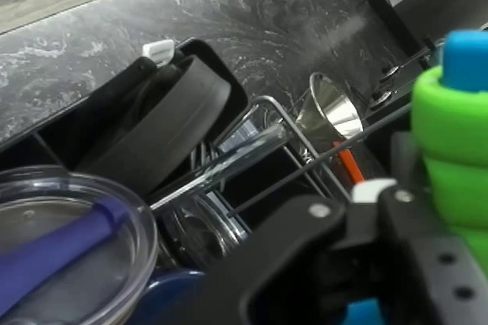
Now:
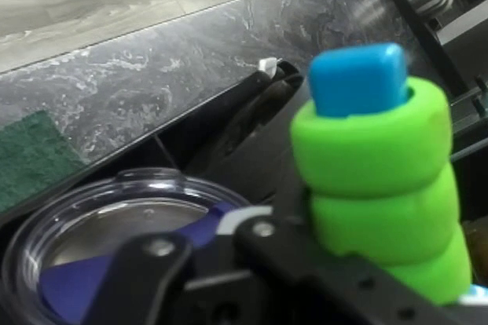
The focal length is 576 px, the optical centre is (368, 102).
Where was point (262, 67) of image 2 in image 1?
[146, 52]
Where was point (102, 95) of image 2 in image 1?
[14, 86]
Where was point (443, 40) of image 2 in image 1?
[394, 1]
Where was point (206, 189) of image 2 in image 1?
[92, 184]
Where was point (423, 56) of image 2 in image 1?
[375, 18]
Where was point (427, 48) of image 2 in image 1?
[378, 10]
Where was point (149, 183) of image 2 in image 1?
[30, 182]
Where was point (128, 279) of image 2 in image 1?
on the gripper
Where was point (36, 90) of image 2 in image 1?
out of view
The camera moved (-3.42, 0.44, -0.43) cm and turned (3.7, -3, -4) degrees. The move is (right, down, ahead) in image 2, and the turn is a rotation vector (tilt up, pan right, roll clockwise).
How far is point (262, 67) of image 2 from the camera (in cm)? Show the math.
Match in image 1: (146, 52)
Lens distortion: small
Without the rotation = (146, 52) rotated by (-3.7, 3, 4) degrees = (183, 76)
Shift in x = 183 - 262 = -79 px
Pixels from centre = 183 - 368 = -185 px
Depth = (focal length * move right - pixels from centre * move ahead) / shift = (576 * (-3.42) - (-185) * (-0.43)) / (-79) = (-1969.92 - 79.55) / (-79) = -2049.47 / (-79) = 25.9 cm
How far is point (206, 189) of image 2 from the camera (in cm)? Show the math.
Match in image 1: (92, 184)
Lens distortion: small
Without the rotation = (92, 184) rotated by (-3.7, 3, 4) degrees = (119, 202)
Shift in x = 119 - 206 = -87 px
Pixels from centre = 119 - 368 = -249 px
Depth = (focal length * move right - pixels from centre * move ahead) / shift = (576 * (-3.42) - (-249) * (-0.43)) / (-87) = (-1969.92 - 107.07) / (-87) = -2076.99 / (-87) = 23.9 cm
